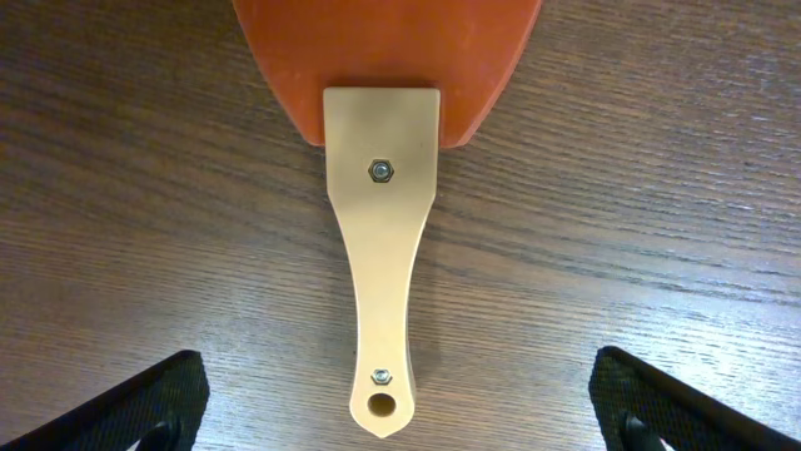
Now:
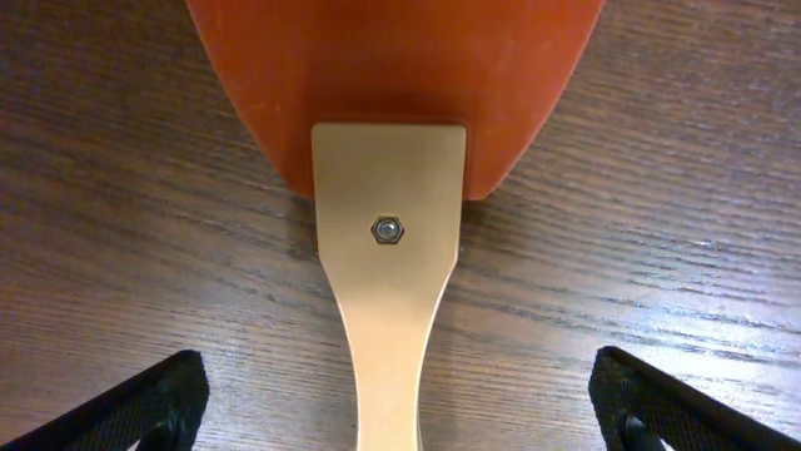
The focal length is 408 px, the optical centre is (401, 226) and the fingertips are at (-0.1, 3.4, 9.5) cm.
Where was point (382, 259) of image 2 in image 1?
[376, 195]
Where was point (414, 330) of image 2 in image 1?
[401, 259]
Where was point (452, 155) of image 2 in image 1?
[429, 112]
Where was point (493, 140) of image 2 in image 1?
[461, 100]
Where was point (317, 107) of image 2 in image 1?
[327, 75]
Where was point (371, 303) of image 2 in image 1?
[368, 231]
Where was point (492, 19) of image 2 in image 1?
[458, 7]
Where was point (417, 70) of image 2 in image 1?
[402, 47]
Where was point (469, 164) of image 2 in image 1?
[443, 119]
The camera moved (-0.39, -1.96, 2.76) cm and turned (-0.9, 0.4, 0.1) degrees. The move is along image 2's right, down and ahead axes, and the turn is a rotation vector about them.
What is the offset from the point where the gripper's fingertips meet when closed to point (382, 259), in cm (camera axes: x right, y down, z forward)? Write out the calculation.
Match in image 1: (376, 195)
Lens distortion: small
Without the rotation = (376, 195) rotated by (0.9, -0.4, -0.1) degrees = (373, 189)
Disparity in y = 189 - 259 = -70 px
Pixels from centre = 189 - 226 = -37 px
Depth = (focal length * move down - pixels from centre * move ahead) / disparity = (408 * (-1.96) - (-37) * 2.76) / (-70) = (-799.68 - (-102.12)) / (-70) = -697.56 / (-70) = 10.0 cm
Right of the camera = (x - centre x) * depth / focal length = (382 - 401) * 10.0 / 408 = -0.5 cm
Down from the camera = (y - centre y) * depth / focal length = (259 - 226) * 10.0 / 408 = 0.8 cm
From the fingertips = (right, down, depth) - fingertips = (-0.5, 0.8, 10.0) - (-0.1, 3.4, 9.5) = (-0.4, -2.6, 0.5) cm
Between the fingers? no
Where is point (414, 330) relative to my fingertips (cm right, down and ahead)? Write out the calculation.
Match in image 1: (401, 259)
Lens distortion: small
Without the rotation = (401, 259) rotated by (0.9, -0.4, -0.1) degrees = (398, 253)
Disparity in y = 253 - 330 = -77 px
Pixels from centre = 253 - 226 = 27 px
Depth = (focal length * move down - pixels from centre * move ahead) / disparity = (408 * (-1.96) - 27 * 2.76) / (-77) = (-799.68 - 74.52) / (-77) = -874.2 / (-77) = 11.4 cm
Right of the camera = (x - centre x) * depth / focal length = (414 - 401) * 11.4 / 408 = 0.4 cm
Down from the camera = (y - centre y) * depth / focal length = (330 - 226) * 11.4 / 408 = 2.9 cm
From the fingertips = (right, down, depth) - fingertips = (0.4, 2.9, 11.4) - (-0.1, 3.4, 9.5) = (0.5, -0.5, 1.9) cm
Between the fingers? no
